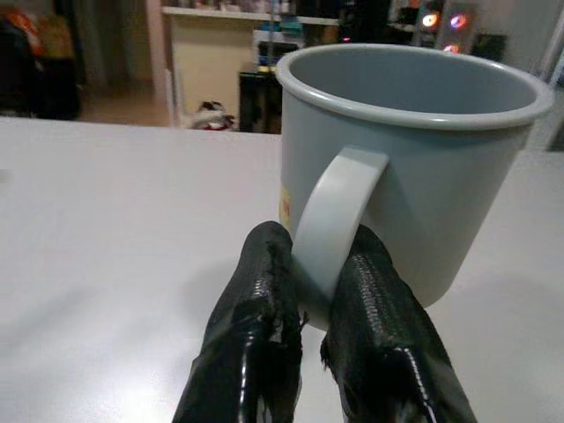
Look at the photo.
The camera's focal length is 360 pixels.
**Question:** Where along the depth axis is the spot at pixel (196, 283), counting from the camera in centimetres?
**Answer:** 31.6 cm

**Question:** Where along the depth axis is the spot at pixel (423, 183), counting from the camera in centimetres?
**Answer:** 9.3 cm

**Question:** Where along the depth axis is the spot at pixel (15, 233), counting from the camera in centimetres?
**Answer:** 37.0 cm

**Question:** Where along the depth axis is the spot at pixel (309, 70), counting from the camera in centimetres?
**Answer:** 13.5 cm

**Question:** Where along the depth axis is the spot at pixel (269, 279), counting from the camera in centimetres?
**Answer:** 6.4 cm

